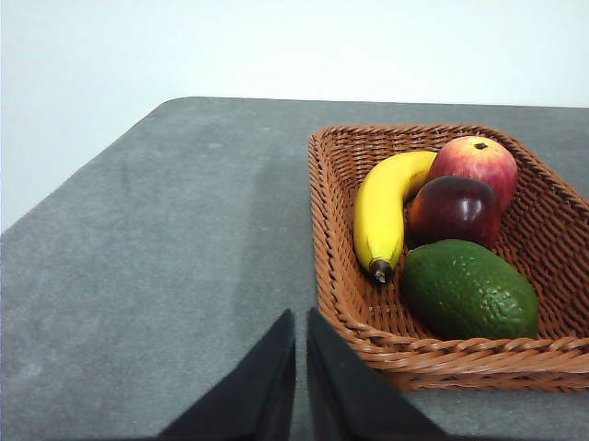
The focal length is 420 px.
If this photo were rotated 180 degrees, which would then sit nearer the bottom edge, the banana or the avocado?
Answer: The banana
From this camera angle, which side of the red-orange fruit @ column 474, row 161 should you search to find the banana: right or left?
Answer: Left
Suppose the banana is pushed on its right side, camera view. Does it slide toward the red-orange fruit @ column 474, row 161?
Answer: No
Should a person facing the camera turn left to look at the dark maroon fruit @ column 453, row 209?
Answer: Yes
